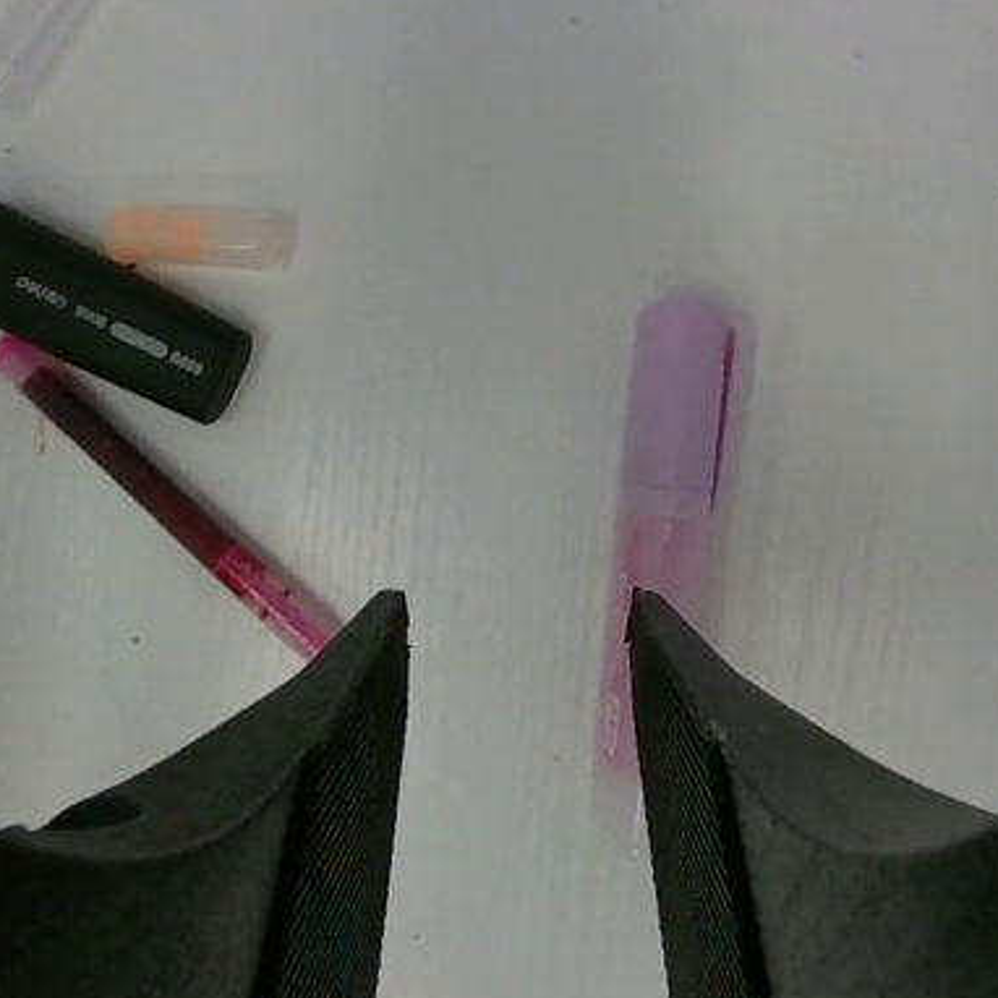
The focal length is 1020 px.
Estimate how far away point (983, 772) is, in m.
0.22
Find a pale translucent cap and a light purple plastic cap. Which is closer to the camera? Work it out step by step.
Pale translucent cap: at (252, 239), depth ≈ 23.9 cm
Light purple plastic cap: at (685, 335), depth ≈ 21.3 cm
Comparison: 21.3 < 23.9
Closer to the camera: light purple plastic cap
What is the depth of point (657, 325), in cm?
22.1
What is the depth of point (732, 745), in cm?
8.9
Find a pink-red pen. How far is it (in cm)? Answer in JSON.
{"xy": [299, 617], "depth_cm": 23.5}
